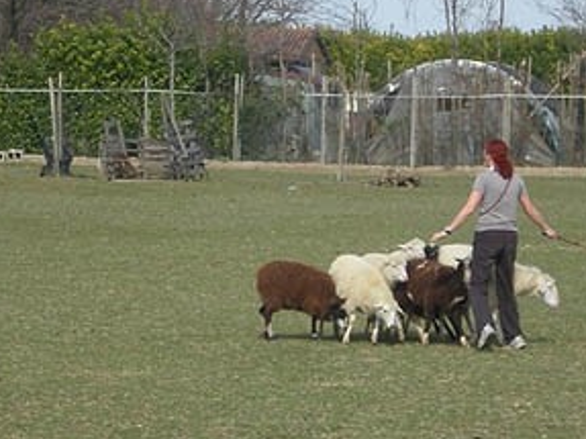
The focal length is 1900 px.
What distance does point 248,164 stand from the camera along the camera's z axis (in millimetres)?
49424

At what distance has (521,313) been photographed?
19.2 metres

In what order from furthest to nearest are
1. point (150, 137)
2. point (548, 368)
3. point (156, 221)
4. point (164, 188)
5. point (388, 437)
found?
point (150, 137) > point (164, 188) > point (156, 221) > point (548, 368) > point (388, 437)

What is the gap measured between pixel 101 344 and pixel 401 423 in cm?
443

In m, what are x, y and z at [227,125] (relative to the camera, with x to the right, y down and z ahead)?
(-1.76, -2.53, 51.13)

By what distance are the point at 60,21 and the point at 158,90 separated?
8356 mm

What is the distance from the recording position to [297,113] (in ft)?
167

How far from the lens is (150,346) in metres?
16.4

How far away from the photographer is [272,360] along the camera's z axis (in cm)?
1578

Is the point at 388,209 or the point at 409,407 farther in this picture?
the point at 388,209

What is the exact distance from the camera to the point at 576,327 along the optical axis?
1807 centimetres

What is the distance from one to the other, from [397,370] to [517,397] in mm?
1617

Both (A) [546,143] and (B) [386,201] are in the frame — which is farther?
(A) [546,143]

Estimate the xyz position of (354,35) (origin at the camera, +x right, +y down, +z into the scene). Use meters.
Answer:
(2.00, -6.00, 61.92)

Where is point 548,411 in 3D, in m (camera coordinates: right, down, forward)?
(1.79, 1.35, 13.35)

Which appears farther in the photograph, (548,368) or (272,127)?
(272,127)

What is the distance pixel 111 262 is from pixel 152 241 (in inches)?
128

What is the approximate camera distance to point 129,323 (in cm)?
1797

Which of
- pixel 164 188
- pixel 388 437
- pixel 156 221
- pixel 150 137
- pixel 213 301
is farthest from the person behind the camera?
pixel 150 137

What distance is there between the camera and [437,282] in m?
16.8

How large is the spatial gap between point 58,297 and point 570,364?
6.58 m

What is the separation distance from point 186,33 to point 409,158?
30.9 ft

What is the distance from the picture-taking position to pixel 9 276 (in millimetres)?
22216
